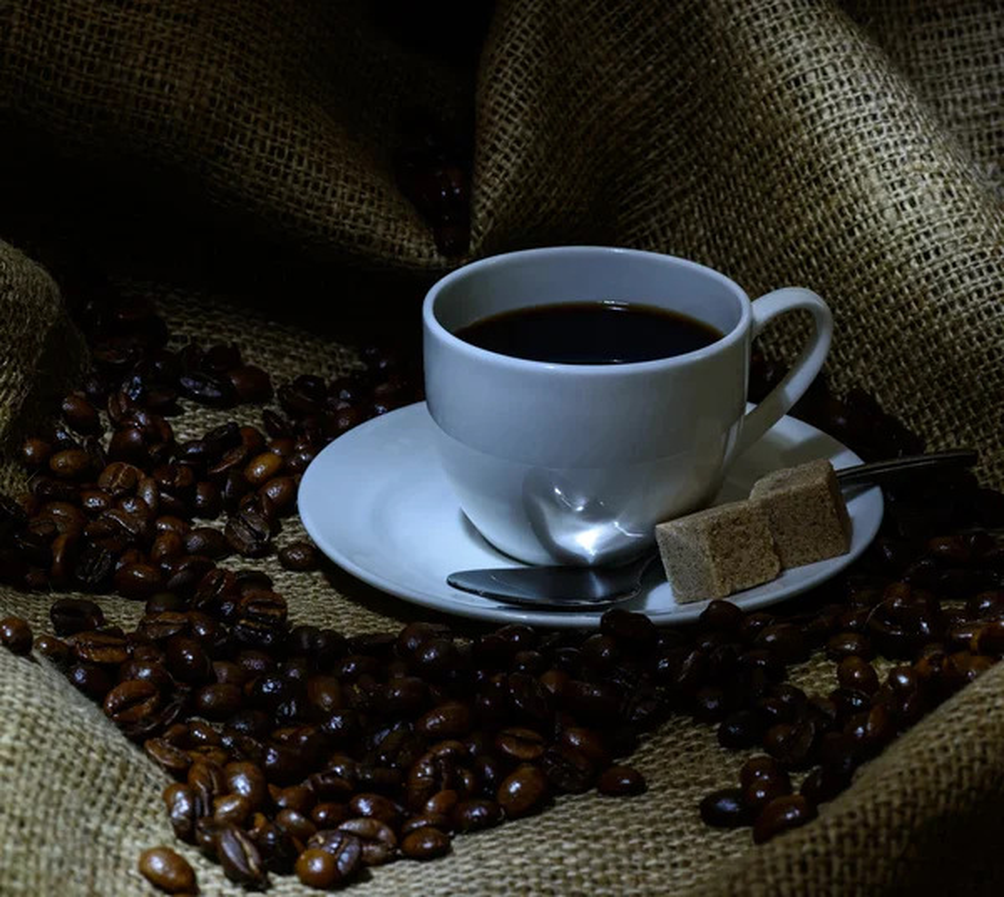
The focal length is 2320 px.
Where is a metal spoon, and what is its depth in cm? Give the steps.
Pixel: (633, 574)
Opposite edges: (452, 584), (974, 454)
Span in pixels = √((974 − 452)² + (584 − 454)²) = 538 px
Actual span ≈ 13.3 cm
Distance = focal length × actual span ÷ span in pixels = 2320 × 13.3 ÷ 538 = 57.4 cm
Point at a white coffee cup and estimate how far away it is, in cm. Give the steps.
Pixel: (598, 417)
Opposite edges: (437, 444), (829, 340)
Span in pixels = √((829 − 437)² + (444 − 340)²) = 406 px
Actual span ≈ 10.0 cm
Distance = focal length × actual span ÷ span in pixels = 2320 × 10.0 ÷ 406 = 57.1 cm
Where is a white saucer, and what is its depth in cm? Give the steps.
Pixel: (435, 539)
Opposite edges: (300, 514), (877, 529)
Span in pixels = √((877 − 300)² + (529 − 514)²) = 577 px
Actual span ≈ 15.2 cm
Distance = focal length × actual span ÷ span in pixels = 2320 × 15.2 ÷ 577 = 61.1 cm
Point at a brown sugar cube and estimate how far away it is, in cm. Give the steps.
Pixel: (718, 551)
Opposite edges: (663, 561), (772, 541)
Span in pixels = √((772 − 663)² + (561 − 541)²) = 111 px
Actual span ≈ 2.7 cm
Distance = focal length × actual span ÷ span in pixels = 2320 × 2.7 ÷ 111 = 56.4 cm
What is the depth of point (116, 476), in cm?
63.0
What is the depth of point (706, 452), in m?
0.579
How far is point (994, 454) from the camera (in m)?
0.648
